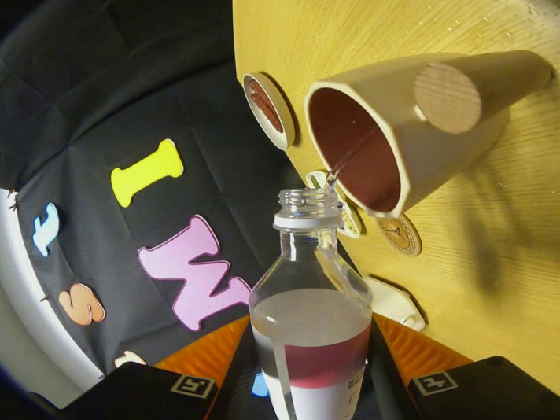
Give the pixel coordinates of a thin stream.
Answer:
[333, 174]

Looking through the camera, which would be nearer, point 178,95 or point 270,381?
point 270,381

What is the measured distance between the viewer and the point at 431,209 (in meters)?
0.28

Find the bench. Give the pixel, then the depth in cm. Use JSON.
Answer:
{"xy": [513, 249], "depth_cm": 17.3}

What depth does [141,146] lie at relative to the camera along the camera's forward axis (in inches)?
32.67

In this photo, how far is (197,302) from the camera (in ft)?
2.51

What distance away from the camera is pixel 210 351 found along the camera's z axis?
0.10m

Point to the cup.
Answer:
[411,131]

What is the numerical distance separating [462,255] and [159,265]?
2.729 ft

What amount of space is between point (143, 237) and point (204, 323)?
38.5 cm

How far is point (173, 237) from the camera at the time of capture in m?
0.79

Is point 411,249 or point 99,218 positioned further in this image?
point 99,218

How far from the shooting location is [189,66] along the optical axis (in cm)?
82.7

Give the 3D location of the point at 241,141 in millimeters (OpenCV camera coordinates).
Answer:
(-134, -258, 826)

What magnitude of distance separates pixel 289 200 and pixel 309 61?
348 millimetres

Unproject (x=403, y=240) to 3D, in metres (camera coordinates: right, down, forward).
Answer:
(0.198, 0.057, 0.379)

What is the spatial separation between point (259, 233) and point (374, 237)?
385mm

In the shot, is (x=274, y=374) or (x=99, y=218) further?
(x=99, y=218)

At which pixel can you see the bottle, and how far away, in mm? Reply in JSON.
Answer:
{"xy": [311, 312], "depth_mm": 101}

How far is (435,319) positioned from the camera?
41.9 cm

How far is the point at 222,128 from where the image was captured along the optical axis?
0.83 m
